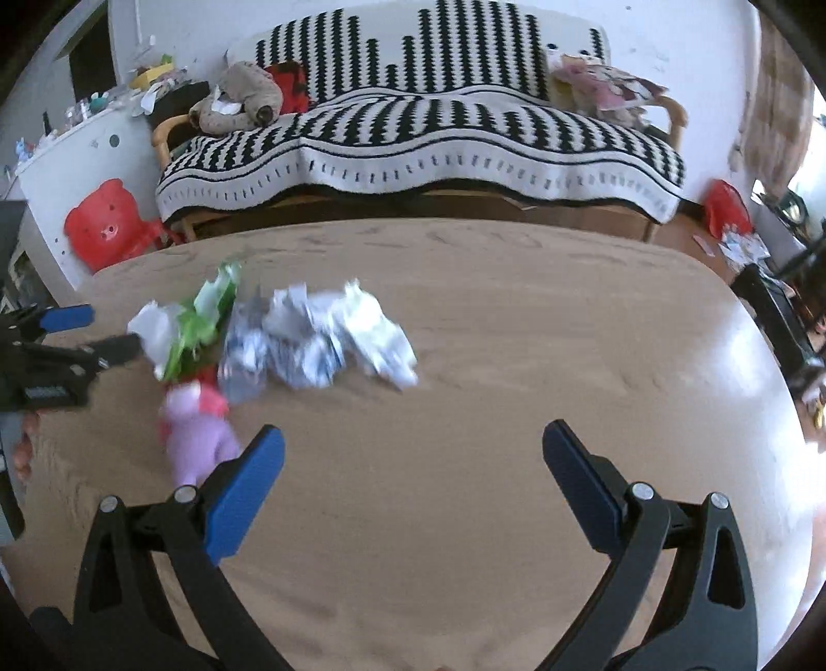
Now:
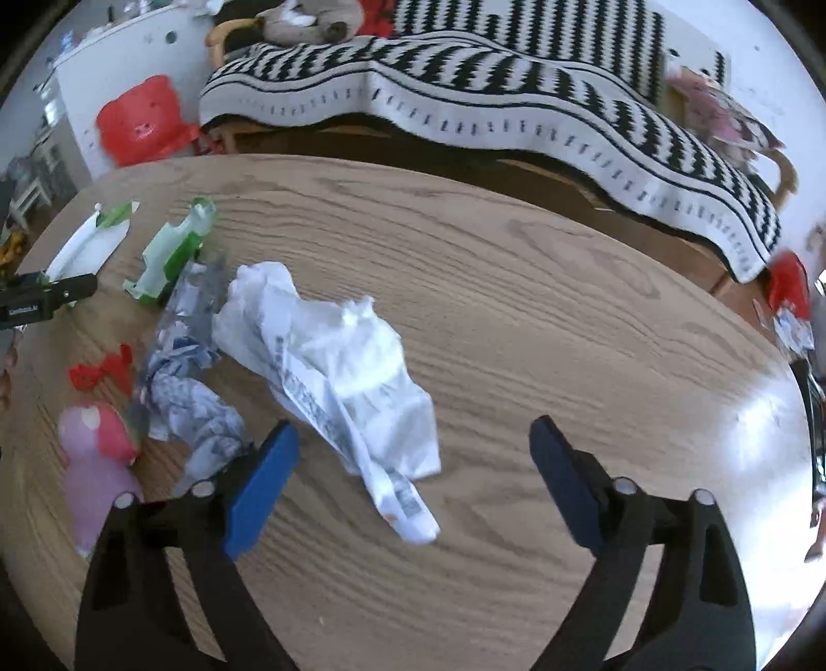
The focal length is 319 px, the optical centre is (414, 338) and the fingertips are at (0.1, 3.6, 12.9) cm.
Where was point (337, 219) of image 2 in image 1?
[322, 260]
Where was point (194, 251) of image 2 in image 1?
[234, 295]
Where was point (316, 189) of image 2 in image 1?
[299, 245]
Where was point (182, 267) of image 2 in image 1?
[228, 305]
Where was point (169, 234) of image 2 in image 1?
[209, 289]
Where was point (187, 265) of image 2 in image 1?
[234, 303]
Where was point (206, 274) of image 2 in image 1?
[249, 303]
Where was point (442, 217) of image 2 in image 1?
[399, 243]
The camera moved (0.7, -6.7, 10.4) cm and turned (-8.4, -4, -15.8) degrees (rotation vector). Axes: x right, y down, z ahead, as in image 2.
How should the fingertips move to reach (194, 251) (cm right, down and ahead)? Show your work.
In image 1: (234, 295)
Lens distortion: too large to triangulate
Estimated depth ≈ 15.7 cm
Right of the camera ≈ -13.6 cm
Down from the camera ≈ -5.4 cm
From the fingertips = (right, down, depth) - fingertips = (-13.6, -5.4, 15.7) - (0.1, 3.6, 12.9) = (-13.7, -9.0, 2.8) cm
Between the fingers? no
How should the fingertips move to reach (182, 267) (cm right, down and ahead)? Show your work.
In image 1: (228, 305)
Lens distortion: too large to triangulate
Estimated depth ≈ 15.1 cm
Right of the camera ≈ -14.0 cm
Down from the camera ≈ -4.3 cm
From the fingertips = (right, down, depth) - fingertips = (-14.0, -4.3, 15.1) - (0.1, 3.6, 12.9) = (-14.1, -7.9, 2.2) cm
Between the fingers? no
